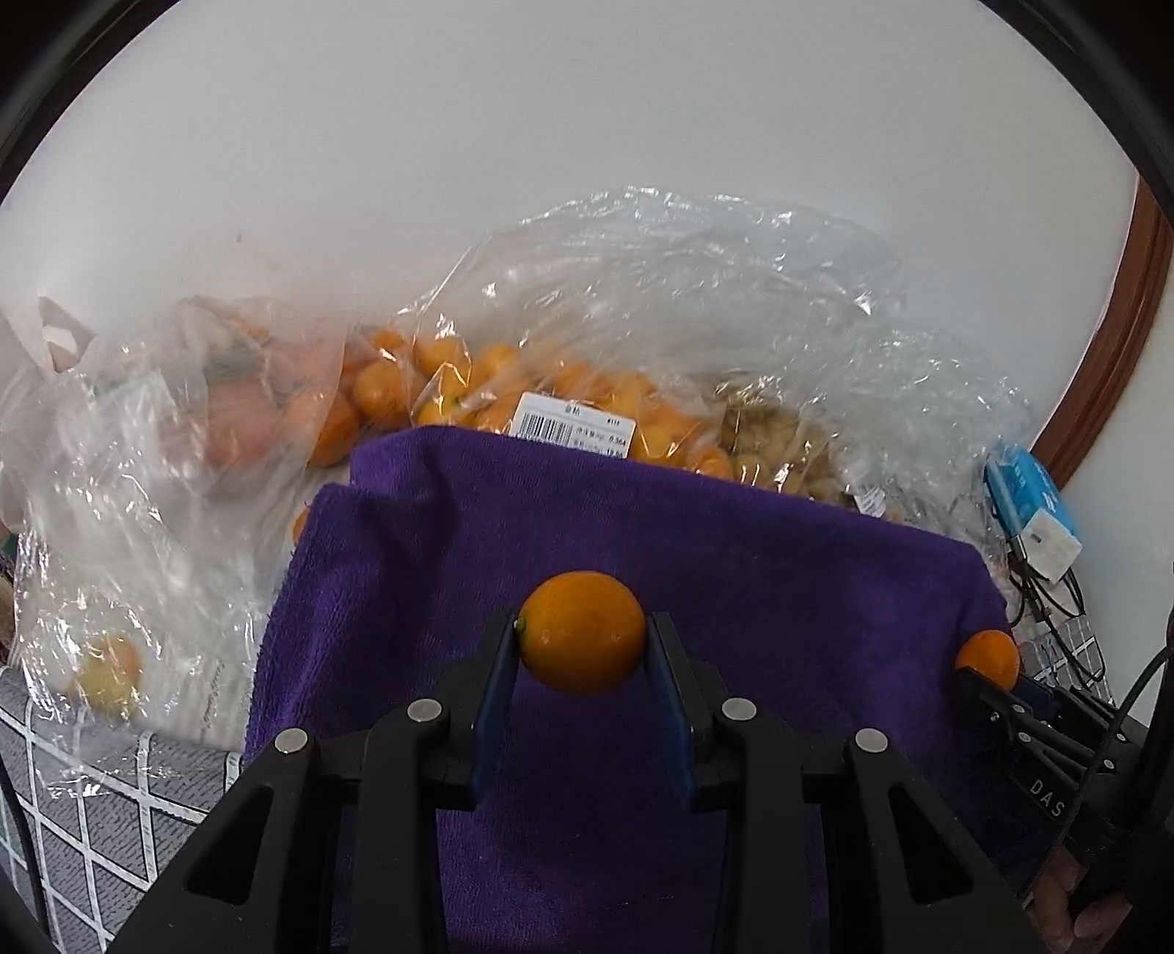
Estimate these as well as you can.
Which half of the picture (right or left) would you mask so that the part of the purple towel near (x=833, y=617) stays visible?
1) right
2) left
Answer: 2
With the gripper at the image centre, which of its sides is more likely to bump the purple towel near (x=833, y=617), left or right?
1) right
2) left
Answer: 1
